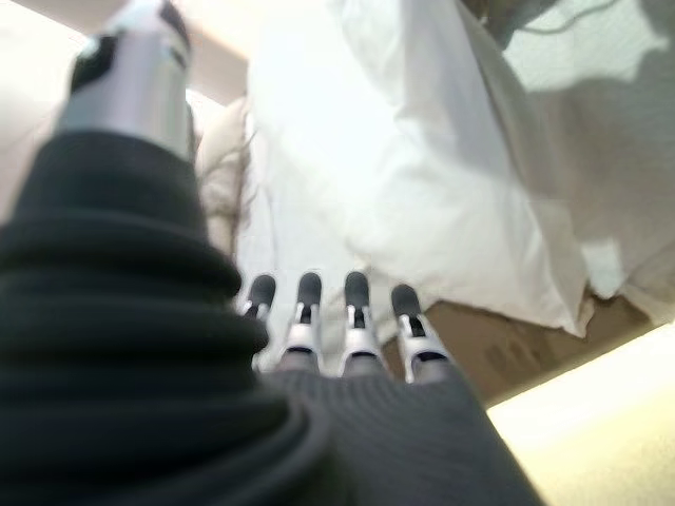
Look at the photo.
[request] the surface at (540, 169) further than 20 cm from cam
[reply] yes
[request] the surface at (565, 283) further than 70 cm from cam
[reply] no
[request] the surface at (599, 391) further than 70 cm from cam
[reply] no
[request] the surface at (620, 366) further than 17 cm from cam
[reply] yes
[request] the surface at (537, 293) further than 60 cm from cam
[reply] no
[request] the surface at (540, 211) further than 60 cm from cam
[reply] no
